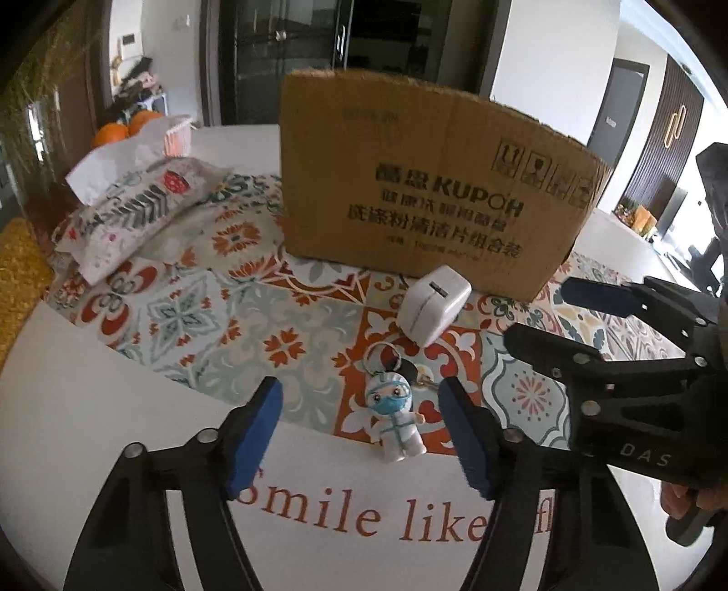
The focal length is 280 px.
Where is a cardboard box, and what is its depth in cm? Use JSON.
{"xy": [410, 177], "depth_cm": 16.4}
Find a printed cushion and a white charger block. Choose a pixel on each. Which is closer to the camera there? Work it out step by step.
Printed cushion: pixel (165, 187), depth ≈ 23.0 cm
White charger block: pixel (433, 302), depth ≈ 16.3 cm
Compare the depths: 16.3 < 23.0
Answer: white charger block
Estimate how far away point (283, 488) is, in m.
0.13
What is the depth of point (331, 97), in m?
0.13
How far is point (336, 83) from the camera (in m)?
0.12
